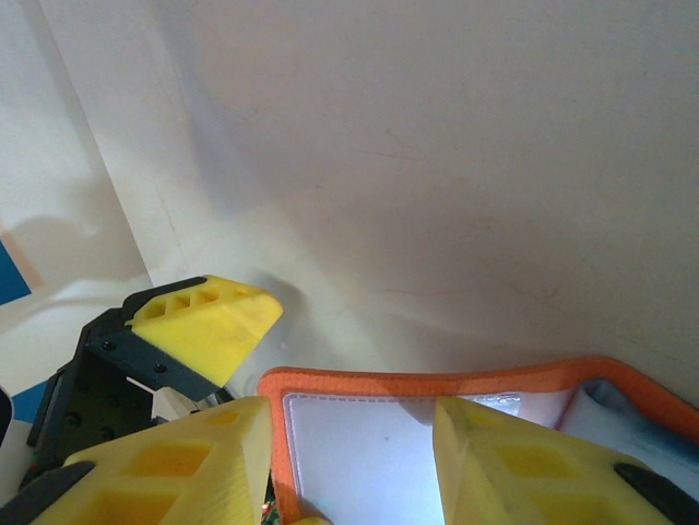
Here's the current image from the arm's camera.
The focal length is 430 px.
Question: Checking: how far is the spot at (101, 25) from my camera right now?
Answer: 28.5 cm

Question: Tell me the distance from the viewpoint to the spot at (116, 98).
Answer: 33.3 cm

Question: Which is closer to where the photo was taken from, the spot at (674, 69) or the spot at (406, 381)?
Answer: The spot at (674, 69)

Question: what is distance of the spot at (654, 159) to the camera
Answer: 7.2 cm

